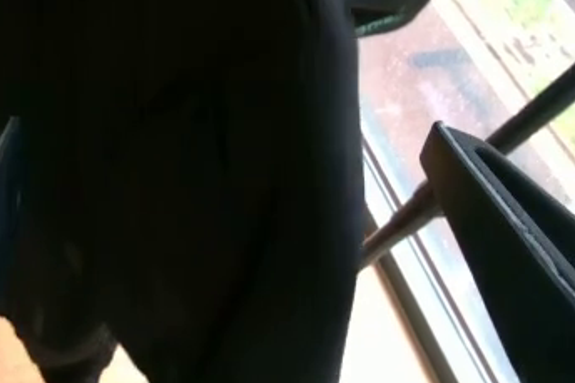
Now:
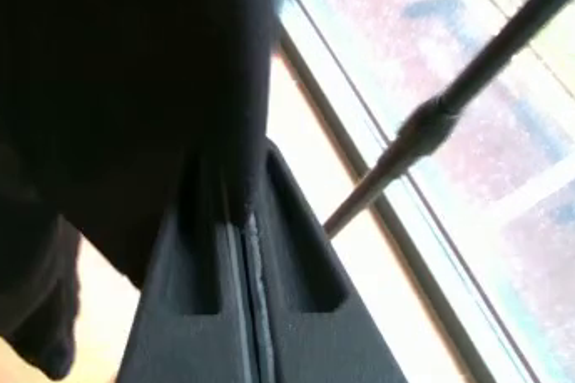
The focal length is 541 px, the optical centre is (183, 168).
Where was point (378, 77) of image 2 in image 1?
[381, 120]
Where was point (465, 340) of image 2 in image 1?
out of view
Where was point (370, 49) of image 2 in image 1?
[375, 92]
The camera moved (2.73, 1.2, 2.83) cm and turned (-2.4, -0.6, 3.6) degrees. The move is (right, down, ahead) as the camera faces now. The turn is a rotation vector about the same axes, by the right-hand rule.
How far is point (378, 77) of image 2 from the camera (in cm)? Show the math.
Match in image 1: (381, 120)
Lens distortion: small
Without the rotation = (381, 120) rotated by (2.4, 0.6, -3.6) degrees = (384, 84)
Disparity in y = 84 - 77 = 7 px, too small to triangulate
Estimated depth ≈ 137.0 cm
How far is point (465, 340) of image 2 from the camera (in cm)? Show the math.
Match in image 1: out of view, so can't triangulate
Estimated depth ≈ 111.8 cm
